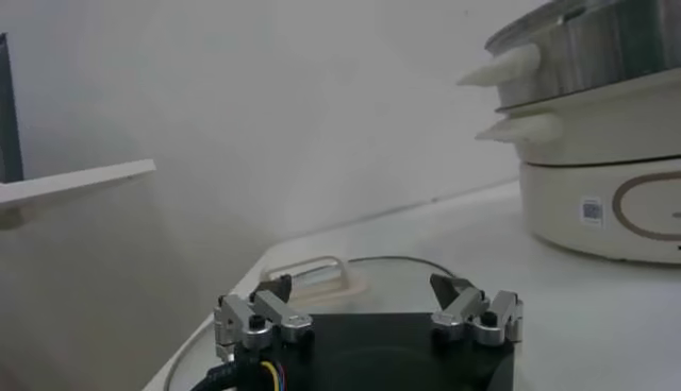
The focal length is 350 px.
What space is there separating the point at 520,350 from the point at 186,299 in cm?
73.8

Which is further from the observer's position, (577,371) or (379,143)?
(379,143)

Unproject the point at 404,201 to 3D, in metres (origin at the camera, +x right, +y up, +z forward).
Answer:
(0.121, -0.005, 0.693)

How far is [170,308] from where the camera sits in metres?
0.791

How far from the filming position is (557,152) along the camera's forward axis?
30.2 cm

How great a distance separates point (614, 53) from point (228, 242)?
693mm

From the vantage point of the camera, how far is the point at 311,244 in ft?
2.092

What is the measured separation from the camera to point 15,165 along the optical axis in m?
0.533

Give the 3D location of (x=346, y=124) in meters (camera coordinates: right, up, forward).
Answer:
(0.005, 0.142, 0.672)

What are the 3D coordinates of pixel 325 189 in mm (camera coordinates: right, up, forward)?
(-38, 18, 701)

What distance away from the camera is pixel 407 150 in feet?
2.206

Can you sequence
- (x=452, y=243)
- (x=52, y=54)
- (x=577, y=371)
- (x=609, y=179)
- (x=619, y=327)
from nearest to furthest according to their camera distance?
(x=577, y=371)
(x=619, y=327)
(x=609, y=179)
(x=452, y=243)
(x=52, y=54)

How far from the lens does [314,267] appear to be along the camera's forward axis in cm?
50.3

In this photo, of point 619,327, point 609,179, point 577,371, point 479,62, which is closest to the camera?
point 577,371

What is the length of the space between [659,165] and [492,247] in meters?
0.183

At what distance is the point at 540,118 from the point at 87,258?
0.912 meters

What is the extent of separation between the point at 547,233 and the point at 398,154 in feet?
1.190

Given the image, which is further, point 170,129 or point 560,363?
point 170,129

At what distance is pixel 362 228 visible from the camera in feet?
2.114

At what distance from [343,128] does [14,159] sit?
532mm

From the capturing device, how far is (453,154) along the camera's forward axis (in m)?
0.667

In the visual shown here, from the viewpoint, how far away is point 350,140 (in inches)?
26.67

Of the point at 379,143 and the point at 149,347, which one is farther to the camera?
the point at 149,347
